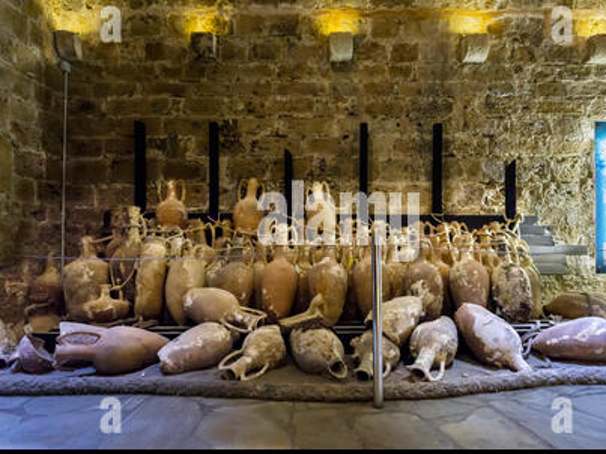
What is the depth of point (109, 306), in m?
2.469
